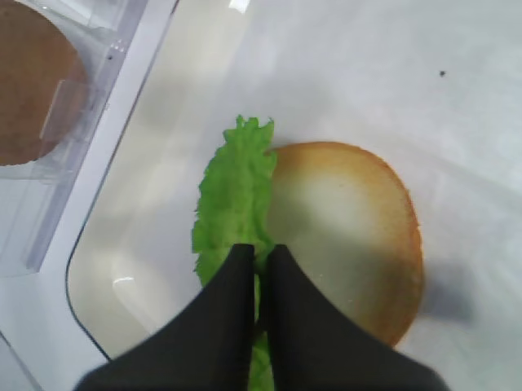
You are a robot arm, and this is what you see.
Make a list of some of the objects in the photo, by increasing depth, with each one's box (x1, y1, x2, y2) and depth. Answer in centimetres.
1. bread bun: [268, 143, 423, 345], 16.0 cm
2. white tray: [69, 0, 522, 391], 16.2 cm
3. brown round patty: [0, 0, 87, 165], 22.4 cm
4. clear plastic container: [0, 0, 147, 276], 29.2 cm
5. white tray: [0, 0, 175, 391], 29.4 cm

